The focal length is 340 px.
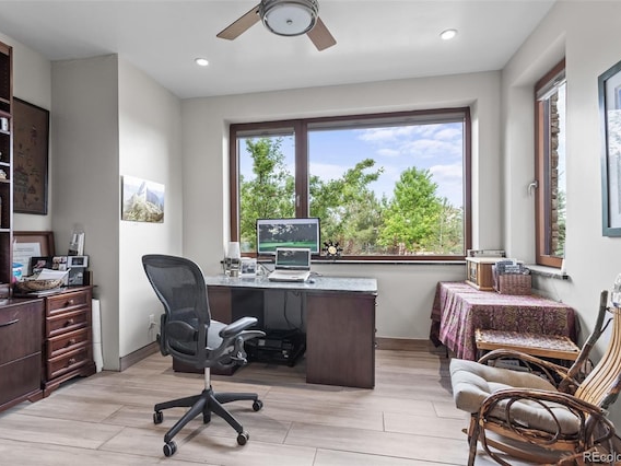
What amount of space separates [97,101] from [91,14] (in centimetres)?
75

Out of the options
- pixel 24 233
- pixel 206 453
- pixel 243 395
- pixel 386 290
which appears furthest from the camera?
pixel 386 290

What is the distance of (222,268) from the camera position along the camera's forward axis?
4000mm

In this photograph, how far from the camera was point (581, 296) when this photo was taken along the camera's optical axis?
223 centimetres

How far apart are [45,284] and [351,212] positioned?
2.87 meters

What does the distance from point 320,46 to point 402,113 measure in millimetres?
1567

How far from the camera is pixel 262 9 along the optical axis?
2.06m

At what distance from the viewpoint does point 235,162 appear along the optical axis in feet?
13.8

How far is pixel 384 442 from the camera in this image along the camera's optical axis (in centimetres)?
196

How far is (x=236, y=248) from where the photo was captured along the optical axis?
351 centimetres

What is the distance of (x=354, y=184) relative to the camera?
3.89 m

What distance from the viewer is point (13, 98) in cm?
272

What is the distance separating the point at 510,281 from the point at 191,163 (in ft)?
11.5

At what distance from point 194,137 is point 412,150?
254cm

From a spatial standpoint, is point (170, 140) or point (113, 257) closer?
point (113, 257)

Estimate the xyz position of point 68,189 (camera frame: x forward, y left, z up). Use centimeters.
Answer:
(308, 221, 39)

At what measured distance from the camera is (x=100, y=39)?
9.16ft

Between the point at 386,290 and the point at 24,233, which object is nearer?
the point at 24,233

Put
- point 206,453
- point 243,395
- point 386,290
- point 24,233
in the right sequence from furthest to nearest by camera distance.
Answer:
point 386,290
point 24,233
point 243,395
point 206,453

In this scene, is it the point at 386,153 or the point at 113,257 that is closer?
the point at 113,257

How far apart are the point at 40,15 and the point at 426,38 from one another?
297 centimetres

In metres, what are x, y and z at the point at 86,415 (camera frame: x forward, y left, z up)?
(2.23, 1.47, -1.20)

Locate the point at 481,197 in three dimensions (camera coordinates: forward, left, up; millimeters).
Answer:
(3484, -1721, 358)
